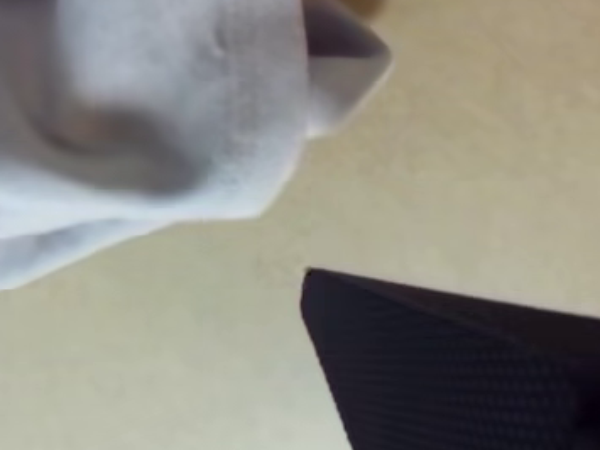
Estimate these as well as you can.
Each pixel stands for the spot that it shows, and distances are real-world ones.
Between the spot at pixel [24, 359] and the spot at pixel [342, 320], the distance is 18.4 centimetres.
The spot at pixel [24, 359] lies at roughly 23.3 centimetres from the camera.
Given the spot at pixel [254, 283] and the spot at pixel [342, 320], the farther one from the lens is the spot at pixel [254, 283].
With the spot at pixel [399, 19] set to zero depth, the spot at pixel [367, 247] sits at 3.0 centimetres.
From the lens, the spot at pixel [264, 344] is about 19.4 centimetres away.
